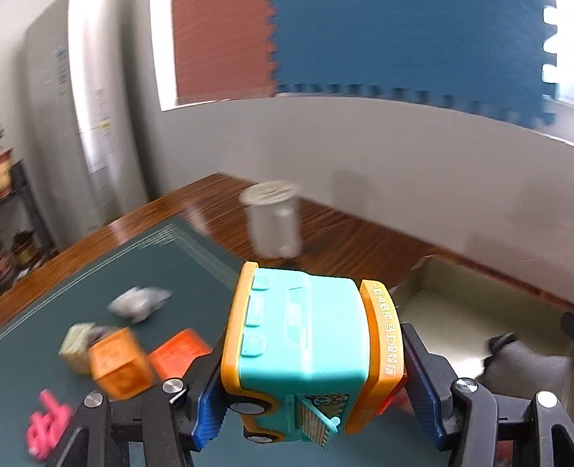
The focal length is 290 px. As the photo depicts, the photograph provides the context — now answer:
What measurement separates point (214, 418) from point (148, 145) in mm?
1583

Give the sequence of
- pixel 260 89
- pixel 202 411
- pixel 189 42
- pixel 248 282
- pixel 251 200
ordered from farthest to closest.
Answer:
1. pixel 189 42
2. pixel 260 89
3. pixel 251 200
4. pixel 248 282
5. pixel 202 411

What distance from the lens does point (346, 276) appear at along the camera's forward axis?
410mm

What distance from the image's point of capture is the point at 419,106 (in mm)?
370

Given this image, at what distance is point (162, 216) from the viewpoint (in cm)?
67.5

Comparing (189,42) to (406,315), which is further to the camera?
(189,42)

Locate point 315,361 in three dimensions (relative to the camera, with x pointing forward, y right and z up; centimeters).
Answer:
(7.6, 0.7, -3.6)

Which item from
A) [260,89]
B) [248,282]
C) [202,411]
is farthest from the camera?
[260,89]

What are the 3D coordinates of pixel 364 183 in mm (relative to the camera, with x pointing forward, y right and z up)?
(515, 141, 93)

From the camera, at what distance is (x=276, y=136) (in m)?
0.643

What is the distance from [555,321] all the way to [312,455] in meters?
0.315

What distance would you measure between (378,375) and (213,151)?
0.913m

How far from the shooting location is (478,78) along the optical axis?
0.308m

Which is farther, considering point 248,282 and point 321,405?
point 248,282

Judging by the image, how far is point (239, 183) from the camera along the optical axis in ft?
2.574

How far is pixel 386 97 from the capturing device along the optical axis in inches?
17.35

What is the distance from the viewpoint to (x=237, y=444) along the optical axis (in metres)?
0.219

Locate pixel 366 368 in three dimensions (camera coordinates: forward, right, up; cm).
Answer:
(7.6, 2.3, -3.9)

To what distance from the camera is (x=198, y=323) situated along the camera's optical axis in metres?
0.362

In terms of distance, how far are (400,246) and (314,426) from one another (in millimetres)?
420

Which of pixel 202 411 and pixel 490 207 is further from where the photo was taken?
pixel 490 207

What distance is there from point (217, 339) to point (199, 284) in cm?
12.1

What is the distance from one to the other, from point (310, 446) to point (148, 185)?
1.580m
